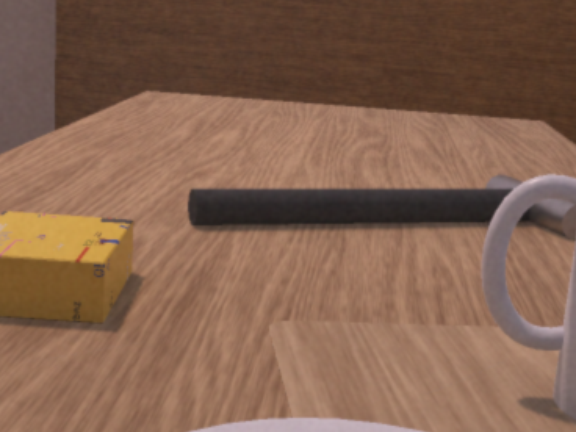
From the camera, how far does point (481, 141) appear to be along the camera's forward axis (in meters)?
1.202

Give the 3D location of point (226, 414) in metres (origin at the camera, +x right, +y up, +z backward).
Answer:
(-0.024, -0.077, -0.385)

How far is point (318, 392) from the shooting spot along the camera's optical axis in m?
0.411

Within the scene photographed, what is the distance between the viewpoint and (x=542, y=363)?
1.518ft

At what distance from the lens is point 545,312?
21.47 inches

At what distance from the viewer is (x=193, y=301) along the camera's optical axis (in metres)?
0.521

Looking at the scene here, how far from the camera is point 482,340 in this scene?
0.489 metres

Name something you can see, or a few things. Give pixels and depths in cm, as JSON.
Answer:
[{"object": "box", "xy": [43, 268], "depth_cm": 47.0}, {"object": "hammer", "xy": [373, 207], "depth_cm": 71.3}]

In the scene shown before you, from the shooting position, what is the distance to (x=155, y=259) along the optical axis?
1.955ft

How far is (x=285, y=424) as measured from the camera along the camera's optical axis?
339mm

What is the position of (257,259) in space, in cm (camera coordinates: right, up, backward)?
(-1.9, -2.7, -61.2)
